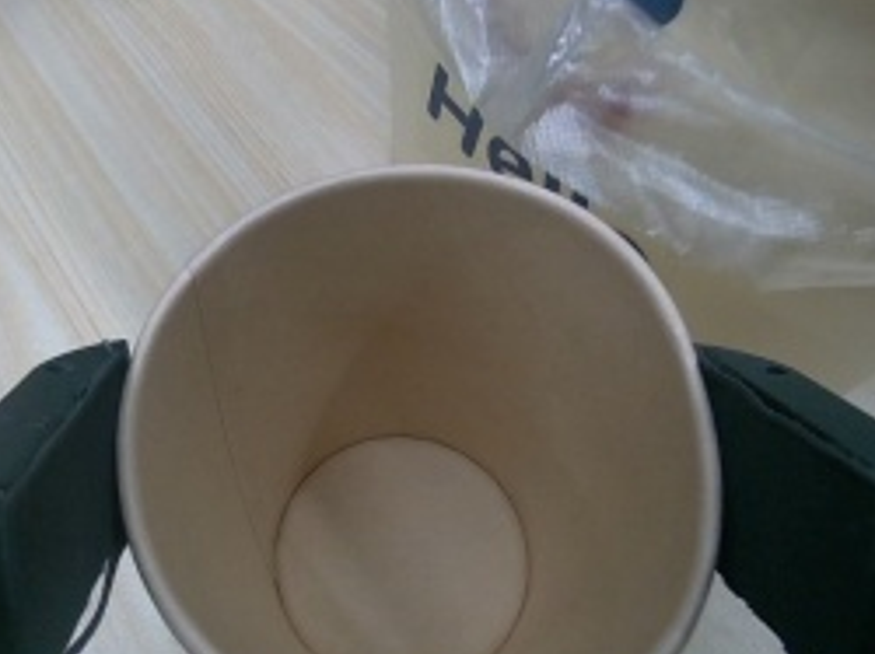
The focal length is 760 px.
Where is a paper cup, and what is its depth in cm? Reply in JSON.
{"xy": [418, 456], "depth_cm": 16.3}
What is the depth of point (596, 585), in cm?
10.0
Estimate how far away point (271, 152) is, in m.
0.24
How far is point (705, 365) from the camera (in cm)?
8.8
